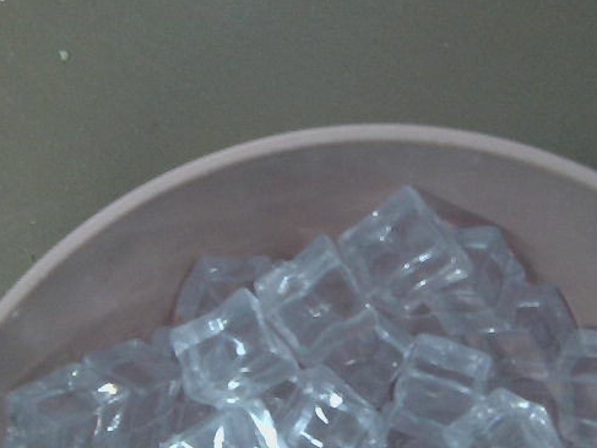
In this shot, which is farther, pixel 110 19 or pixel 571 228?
pixel 110 19

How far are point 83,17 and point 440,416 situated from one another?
19.5 cm

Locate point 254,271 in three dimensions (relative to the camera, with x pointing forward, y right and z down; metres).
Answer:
(0.159, -0.012, 0.013)

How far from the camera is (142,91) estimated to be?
222 mm

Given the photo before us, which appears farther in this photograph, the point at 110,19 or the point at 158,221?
the point at 110,19

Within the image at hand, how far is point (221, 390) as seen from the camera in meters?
0.144

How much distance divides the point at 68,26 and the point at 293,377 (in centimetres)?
16.7

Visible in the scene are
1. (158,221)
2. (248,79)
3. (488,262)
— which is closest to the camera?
(158,221)

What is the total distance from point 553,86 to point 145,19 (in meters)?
0.159

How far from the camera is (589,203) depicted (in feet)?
0.394

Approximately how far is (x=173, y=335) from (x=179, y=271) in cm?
1.7

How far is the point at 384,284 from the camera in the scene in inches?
5.83

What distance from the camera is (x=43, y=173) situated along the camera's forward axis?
0.218 metres

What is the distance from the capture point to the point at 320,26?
0.224m

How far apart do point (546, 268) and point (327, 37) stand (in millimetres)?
124

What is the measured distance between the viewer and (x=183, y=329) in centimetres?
14.9

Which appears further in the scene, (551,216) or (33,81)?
(33,81)

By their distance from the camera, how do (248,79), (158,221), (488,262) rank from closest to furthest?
(158,221) → (488,262) → (248,79)

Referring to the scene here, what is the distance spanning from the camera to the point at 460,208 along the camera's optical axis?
14.1cm

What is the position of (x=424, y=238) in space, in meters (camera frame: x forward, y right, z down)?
(0.146, 0.032, 0.004)

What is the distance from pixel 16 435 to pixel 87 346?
0.082ft

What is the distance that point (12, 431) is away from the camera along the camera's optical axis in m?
0.129

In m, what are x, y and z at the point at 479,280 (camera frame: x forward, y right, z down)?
(0.150, 0.048, 0.015)
